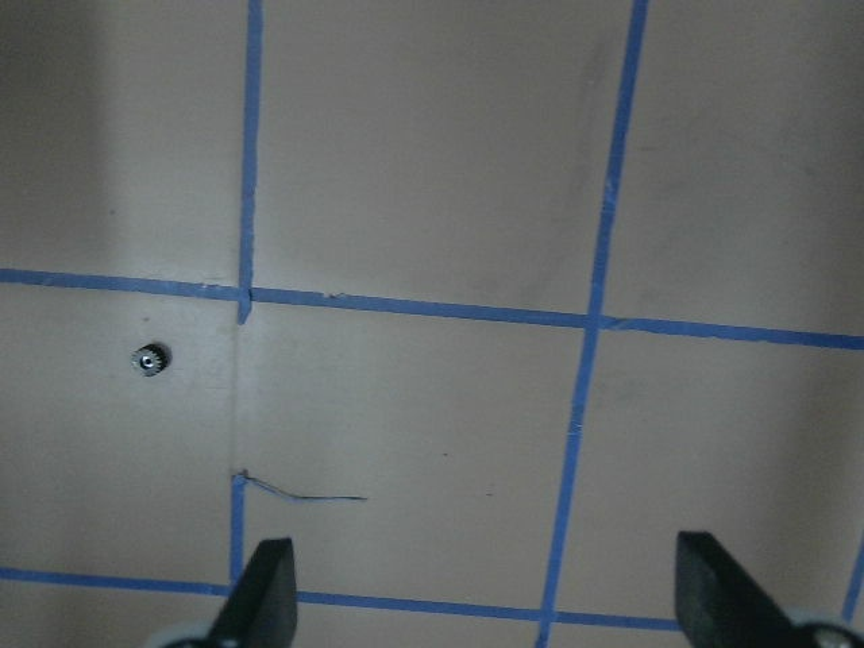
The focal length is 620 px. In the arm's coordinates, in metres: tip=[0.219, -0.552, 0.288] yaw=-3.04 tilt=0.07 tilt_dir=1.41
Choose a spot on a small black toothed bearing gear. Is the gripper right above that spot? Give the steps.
Small black toothed bearing gear: pixel (151, 358)
Spot straight below the gripper: (459, 342)
Error right in the image ≈ -0.219 m
Error up in the image ≈ -0.007 m
Image right, in the arm's axes = (cos(yaw), sin(yaw)) = (cos(-3.04), sin(-3.04)) = (-0.995, -0.101)
Image up, in the arm's axes = (-sin(yaw), cos(yaw)) = (0.101, -0.995)
Move = error right * image right + error up * image up = -0.219 * (-0.995, -0.101) + (-0.007) * (0.101, -0.995) = (0.217, 0.029) m
Target = tip + move = (0.219, -0.552) + (0.217, 0.029) = (0.436, -0.523) m
Distance to move = sqrt(0.217^2 + 0.029^2) = 0.219 m
Lined up (within 0.02 m)? 0.219 >= 0.02, so no
